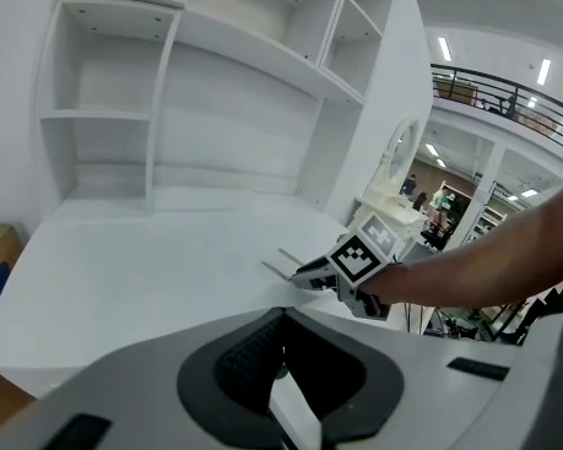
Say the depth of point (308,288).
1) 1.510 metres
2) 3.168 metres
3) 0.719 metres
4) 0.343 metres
4) 0.343 metres
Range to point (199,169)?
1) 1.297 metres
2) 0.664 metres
2) 0.664 metres
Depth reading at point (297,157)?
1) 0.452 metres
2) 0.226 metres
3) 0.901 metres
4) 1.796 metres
3) 0.901 metres
